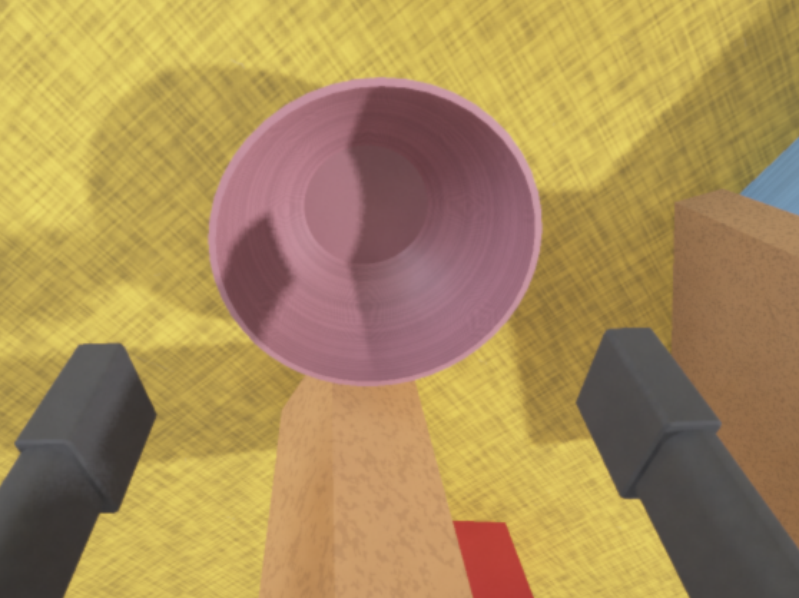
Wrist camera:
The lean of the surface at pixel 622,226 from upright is 90 degrees.
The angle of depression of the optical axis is 59 degrees.
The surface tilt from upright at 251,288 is 17 degrees.
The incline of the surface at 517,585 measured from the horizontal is 90 degrees.
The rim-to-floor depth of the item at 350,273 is 0.04 metres.
